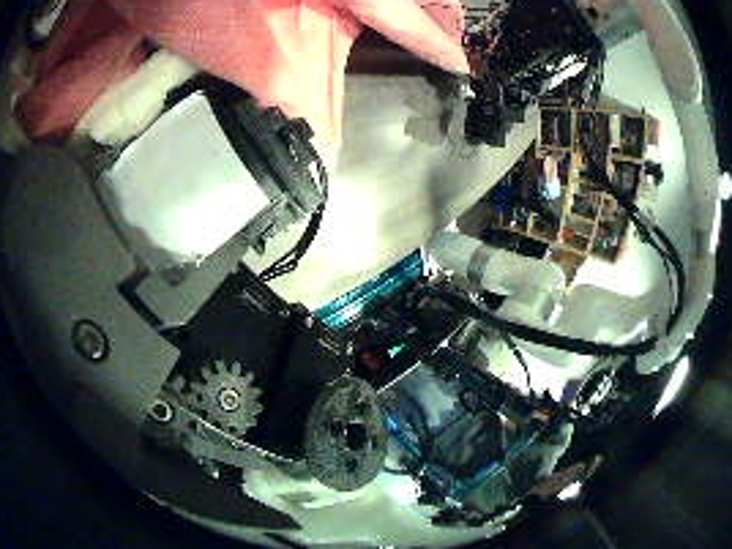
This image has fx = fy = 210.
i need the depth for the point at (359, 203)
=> 26.0 cm
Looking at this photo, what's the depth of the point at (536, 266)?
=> 33.9 cm
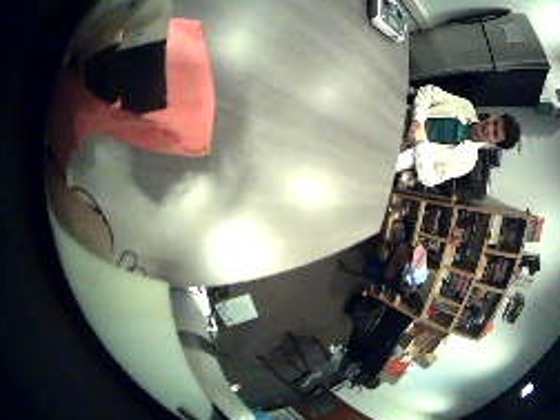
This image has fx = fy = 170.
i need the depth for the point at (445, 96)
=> 46.8 cm
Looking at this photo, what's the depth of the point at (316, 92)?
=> 27.9 cm
